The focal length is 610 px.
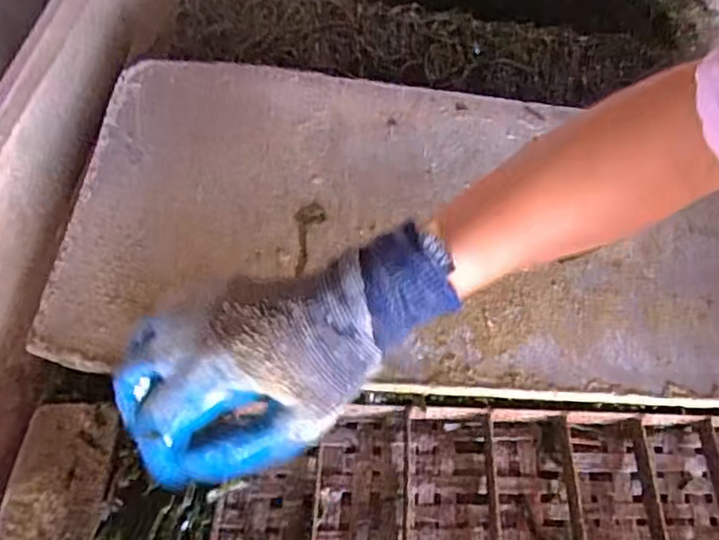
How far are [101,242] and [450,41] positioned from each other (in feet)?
1.269

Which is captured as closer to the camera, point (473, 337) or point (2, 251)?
point (473, 337)

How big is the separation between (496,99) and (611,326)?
25.1cm

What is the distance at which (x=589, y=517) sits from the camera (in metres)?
0.420

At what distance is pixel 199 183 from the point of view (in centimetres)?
51.8

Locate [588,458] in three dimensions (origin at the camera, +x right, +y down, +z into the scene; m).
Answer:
(0.176, 0.145, 0.440)

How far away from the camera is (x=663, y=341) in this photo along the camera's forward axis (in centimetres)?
45.5

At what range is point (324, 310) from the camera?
315mm

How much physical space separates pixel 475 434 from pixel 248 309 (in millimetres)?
223

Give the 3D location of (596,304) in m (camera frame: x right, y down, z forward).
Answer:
(0.195, 0.029, 0.474)

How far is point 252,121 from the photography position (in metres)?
0.553

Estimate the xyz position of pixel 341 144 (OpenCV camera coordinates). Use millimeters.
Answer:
(-12, -109, 548)

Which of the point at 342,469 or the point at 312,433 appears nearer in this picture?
the point at 312,433

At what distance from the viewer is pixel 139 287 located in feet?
1.519

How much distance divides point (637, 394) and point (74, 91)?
0.551m

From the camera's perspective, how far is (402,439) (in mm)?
446

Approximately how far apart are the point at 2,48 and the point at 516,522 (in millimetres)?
1401

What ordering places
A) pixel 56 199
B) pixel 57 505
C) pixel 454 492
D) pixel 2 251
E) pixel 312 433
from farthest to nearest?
pixel 56 199 → pixel 2 251 → pixel 454 492 → pixel 57 505 → pixel 312 433

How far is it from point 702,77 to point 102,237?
16.36 inches

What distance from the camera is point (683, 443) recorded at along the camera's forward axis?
44.7 centimetres

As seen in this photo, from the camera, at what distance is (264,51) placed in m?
0.605

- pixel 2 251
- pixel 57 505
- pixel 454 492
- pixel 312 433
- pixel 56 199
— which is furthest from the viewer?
pixel 56 199

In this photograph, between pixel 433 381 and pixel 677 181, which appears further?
pixel 433 381
